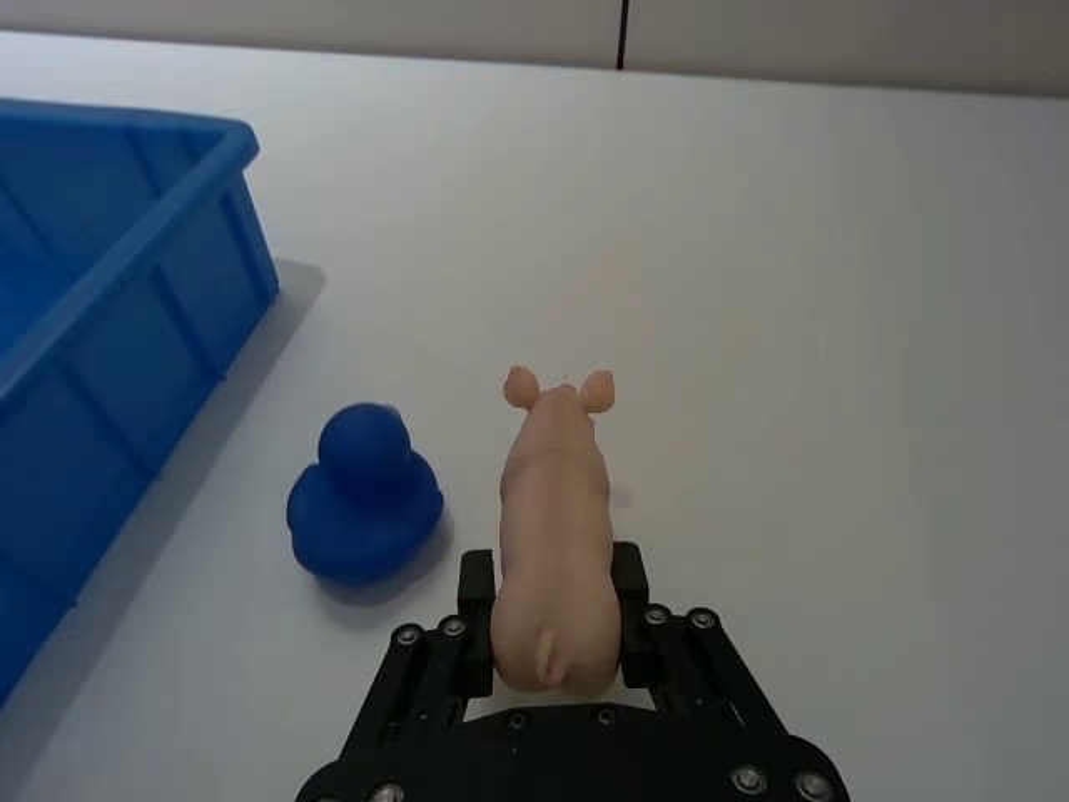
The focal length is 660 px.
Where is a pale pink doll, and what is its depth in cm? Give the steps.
Pixel: (552, 520)
Endpoints: (555, 388), (555, 690)
Size in the image = 690 - 388 = 302 px
Actual size ~ 7.5 cm
Distance = focal length * actual size / size in the image = 660 * 7.5 / 302 = 16.4 cm
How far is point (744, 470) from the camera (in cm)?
22.6
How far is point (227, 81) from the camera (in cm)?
43.7
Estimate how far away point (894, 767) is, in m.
0.164
